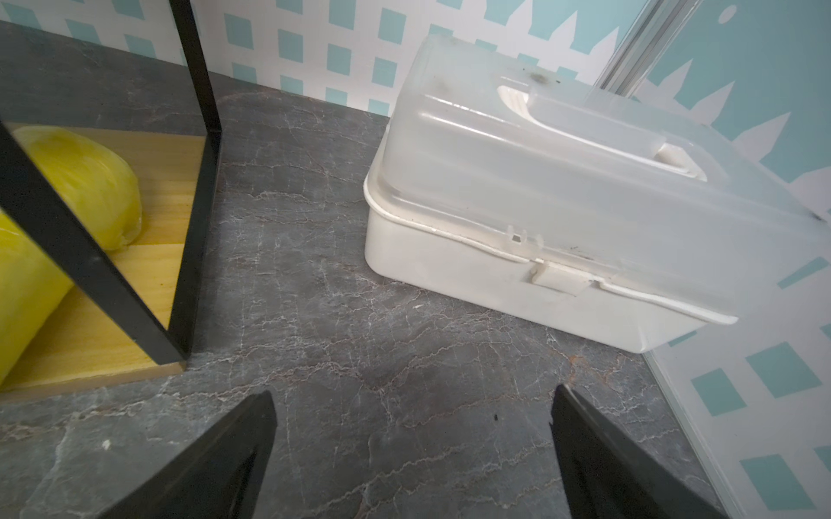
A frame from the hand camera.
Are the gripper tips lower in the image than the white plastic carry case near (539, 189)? yes
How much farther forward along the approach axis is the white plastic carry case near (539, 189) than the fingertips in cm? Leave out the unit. 9.0
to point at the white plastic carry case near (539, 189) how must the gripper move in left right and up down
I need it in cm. right: 6.8 / up: 4.6
